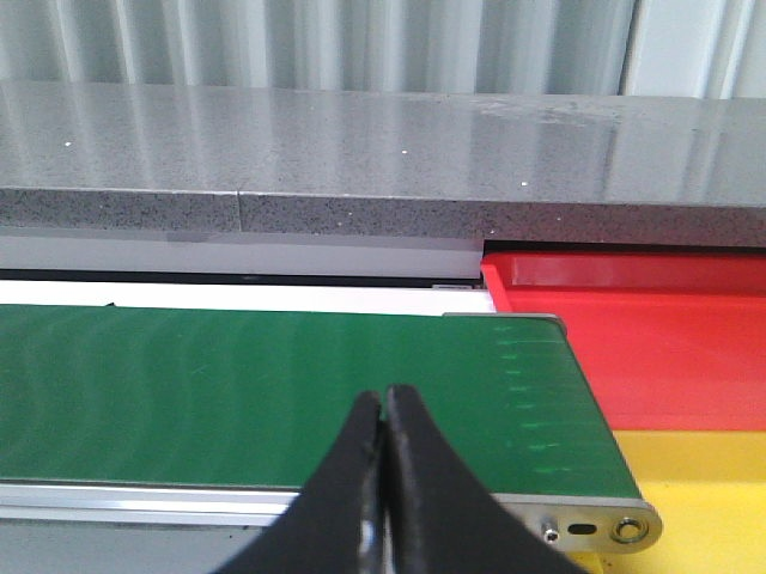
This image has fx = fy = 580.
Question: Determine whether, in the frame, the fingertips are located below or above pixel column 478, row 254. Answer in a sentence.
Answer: The fingertips appear below pixel column 478, row 254 in the frame.

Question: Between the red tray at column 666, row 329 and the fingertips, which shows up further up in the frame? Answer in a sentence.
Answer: In the frame, the red tray at column 666, row 329 appears further up.

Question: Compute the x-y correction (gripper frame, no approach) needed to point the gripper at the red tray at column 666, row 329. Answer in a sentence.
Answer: In the tool frame, pointing the fingers straight at the red tray at column 666, row 329 calls for a shift of 23.6 centimeters to the right and 14.4 centimeters down.

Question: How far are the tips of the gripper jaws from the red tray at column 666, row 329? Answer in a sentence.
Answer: The red tray at column 666, row 329 sits 43.9 centimeters from the gripper's fingertips.

